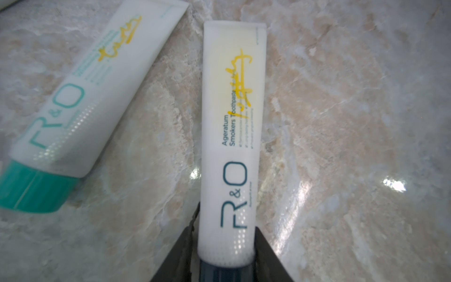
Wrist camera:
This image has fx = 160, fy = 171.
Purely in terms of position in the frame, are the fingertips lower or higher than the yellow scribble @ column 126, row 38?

lower

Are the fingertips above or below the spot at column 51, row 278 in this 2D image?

above

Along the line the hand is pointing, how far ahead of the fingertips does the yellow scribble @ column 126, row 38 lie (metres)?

0.056 m

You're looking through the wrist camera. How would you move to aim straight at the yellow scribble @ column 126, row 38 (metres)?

left by 0.062 m; up by 0.097 m

